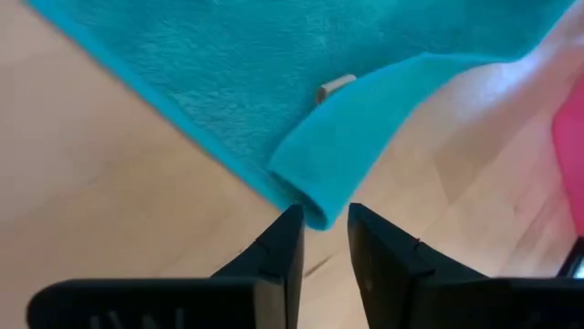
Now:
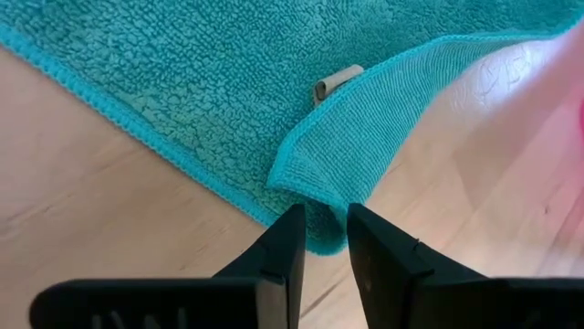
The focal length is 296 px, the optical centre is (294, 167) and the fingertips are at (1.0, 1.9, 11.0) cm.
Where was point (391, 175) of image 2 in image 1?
[377, 169]
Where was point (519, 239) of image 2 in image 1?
[490, 233]
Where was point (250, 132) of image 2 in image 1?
[265, 128]
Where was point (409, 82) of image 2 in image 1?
[396, 93]
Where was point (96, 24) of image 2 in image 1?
[155, 39]
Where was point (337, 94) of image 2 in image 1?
[335, 100]
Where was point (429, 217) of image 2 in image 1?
[409, 207]
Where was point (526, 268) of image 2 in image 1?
[496, 259]
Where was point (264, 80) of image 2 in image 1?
[278, 86]
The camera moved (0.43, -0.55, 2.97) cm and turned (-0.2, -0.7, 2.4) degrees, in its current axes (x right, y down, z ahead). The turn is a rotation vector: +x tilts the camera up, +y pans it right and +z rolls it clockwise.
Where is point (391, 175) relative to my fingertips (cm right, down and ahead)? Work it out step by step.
In image 1: (377, 169)
Lens distortion: small, but the point shifts too little to triangulate reliably
Depth ≈ 15.8 cm
Right of the camera = (x - centre x) · depth / focal length = (391 - 294) · 15.8 / 296 = 5.2 cm
Down from the camera = (y - centre y) · depth / focal length = (175 - 167) · 15.8 / 296 = 0.4 cm
Offset = (right, down, depth) - fingertips = (5.2, 0.4, 15.8) - (1.0, 1.9, 11.0) = (4.2, -1.5, 4.8) cm
Between the fingers? no
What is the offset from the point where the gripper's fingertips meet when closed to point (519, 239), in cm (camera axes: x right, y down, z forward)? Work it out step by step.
In image 1: (490, 233)
Lens distortion: small
Without the rotation = (490, 233) rotated by (0.2, 0.7, -2.4) degrees = (498, 224)
Shift in x = 498 - 519 = -21 px
Pixels from centre = 498 - 294 = 204 px
Depth = (focal length · move right - pixels from centre · move ahead) / shift = (296 · 0.43 - 204 · 2.97) / (-21) = (127.28 - 605.88) / (-21) = -478.6 / (-21) = 22.8 cm
Right of the camera ≈ 17.6 cm
Down from the camera ≈ 5.6 cm
Offset = (right, down, depth) - fingertips = (17.6, 5.6, 22.8) - (1.0, 1.9, 11.0) = (16.6, 3.7, 11.8) cm
Between the fingers? no
